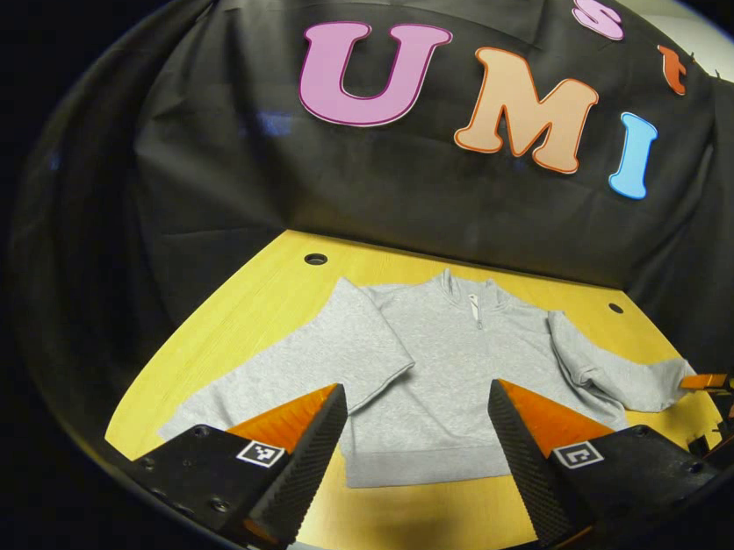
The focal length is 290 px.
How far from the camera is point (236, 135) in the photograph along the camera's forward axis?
1.802 ft

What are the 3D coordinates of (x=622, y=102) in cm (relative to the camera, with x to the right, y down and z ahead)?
(57.8, -48.4, 32.7)

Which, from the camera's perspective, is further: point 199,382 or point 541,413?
point 199,382

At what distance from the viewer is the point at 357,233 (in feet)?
2.239

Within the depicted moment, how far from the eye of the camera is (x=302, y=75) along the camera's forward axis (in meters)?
0.459

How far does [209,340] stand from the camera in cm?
36.0

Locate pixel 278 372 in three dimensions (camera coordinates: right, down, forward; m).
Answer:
(-0.118, 0.140, 0.331)

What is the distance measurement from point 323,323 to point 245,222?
1.394 feet

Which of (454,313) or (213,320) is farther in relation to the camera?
(454,313)

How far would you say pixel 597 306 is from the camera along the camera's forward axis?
0.535 meters

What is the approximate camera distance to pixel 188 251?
0.638 meters

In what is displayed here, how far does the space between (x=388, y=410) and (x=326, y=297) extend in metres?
0.254

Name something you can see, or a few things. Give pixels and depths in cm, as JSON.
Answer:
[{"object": "yellow counter", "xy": [271, 288], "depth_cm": 49.6}]

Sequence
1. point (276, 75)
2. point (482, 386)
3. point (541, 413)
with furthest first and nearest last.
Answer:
point (276, 75) > point (482, 386) > point (541, 413)

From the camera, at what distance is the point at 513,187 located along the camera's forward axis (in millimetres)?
535

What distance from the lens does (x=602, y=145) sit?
415 mm

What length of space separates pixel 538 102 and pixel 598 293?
1.969 ft

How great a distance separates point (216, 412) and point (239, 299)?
237 millimetres
